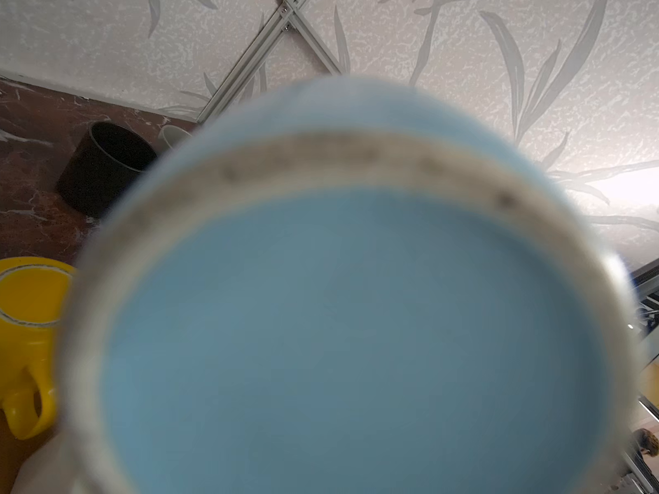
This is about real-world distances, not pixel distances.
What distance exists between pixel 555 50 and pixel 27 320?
3.015 ft

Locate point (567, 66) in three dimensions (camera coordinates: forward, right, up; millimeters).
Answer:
(574, 529, 375)

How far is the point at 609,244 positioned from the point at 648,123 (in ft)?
0.84

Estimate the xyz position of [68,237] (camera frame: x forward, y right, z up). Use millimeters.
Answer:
(369, -323, 11)

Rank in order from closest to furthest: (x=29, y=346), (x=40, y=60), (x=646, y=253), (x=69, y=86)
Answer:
(x=29, y=346) < (x=40, y=60) < (x=69, y=86) < (x=646, y=253)

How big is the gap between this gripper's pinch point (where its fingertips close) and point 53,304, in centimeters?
25.3

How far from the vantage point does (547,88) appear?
1.945 feet

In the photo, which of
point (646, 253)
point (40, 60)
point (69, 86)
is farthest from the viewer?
point (646, 253)

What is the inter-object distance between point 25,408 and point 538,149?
0.90 metres

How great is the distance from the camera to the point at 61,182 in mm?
392

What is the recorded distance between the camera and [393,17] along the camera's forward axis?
2.150 ft

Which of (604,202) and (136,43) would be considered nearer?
(136,43)

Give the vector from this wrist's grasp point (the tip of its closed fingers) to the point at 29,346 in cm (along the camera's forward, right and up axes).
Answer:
(11.5, -21.4, -1.5)

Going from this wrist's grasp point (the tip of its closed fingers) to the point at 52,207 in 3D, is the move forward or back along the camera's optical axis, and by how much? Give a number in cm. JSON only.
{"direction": "forward", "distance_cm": 28.3}

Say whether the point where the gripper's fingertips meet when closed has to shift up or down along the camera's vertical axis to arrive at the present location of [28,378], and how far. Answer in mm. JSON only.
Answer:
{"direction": "down", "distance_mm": 41}

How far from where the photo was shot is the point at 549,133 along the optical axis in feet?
2.00

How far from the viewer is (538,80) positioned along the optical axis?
23.43 inches

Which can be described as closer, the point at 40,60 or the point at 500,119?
the point at 40,60

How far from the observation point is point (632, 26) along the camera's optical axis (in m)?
0.53

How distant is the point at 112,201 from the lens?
40.2 centimetres

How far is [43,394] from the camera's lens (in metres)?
0.21

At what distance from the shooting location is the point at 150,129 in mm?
616

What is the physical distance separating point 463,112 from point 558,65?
0.21 meters

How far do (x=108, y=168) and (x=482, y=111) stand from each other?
0.73m

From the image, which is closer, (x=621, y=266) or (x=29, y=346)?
(x=29, y=346)

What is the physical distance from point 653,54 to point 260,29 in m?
0.88

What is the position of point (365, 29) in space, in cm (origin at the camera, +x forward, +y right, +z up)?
(68.0, 9.1, 50.4)
